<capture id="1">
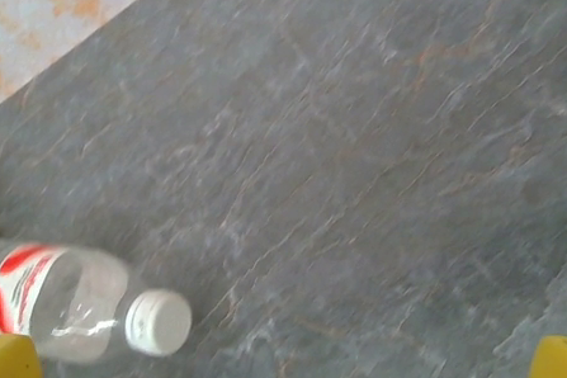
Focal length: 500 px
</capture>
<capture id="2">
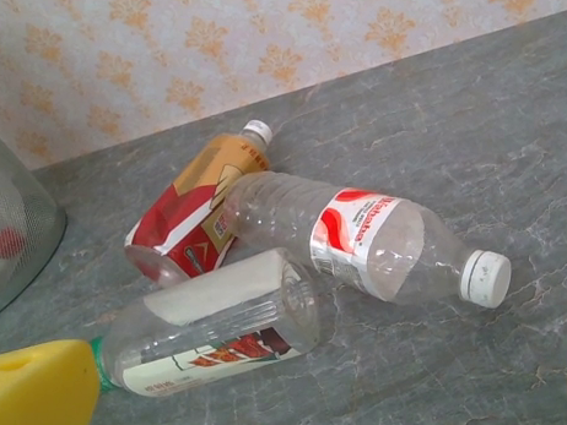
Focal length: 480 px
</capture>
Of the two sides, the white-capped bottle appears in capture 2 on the right.
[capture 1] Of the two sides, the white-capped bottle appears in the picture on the left.
